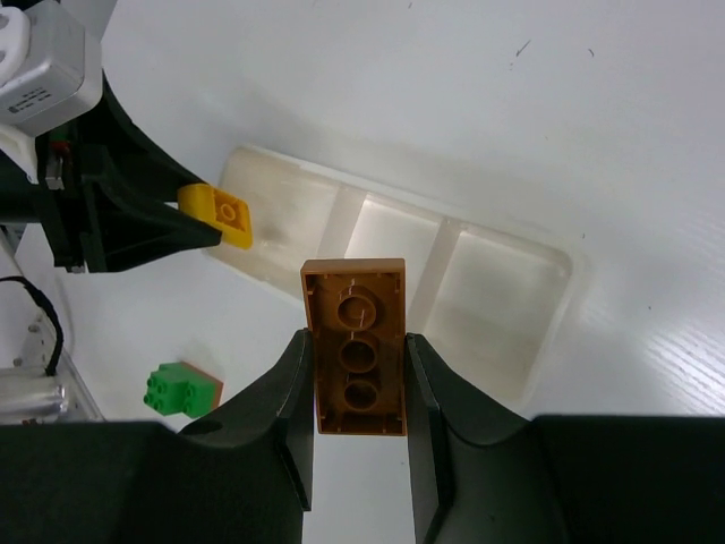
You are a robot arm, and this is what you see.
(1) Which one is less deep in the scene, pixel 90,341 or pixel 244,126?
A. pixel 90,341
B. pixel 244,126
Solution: B
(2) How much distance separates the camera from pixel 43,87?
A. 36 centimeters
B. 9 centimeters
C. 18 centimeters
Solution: C
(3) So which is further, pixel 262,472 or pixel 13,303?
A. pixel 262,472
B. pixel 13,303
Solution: B
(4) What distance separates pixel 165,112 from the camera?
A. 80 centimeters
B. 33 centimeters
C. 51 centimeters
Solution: C
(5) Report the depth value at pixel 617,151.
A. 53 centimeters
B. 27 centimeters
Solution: B
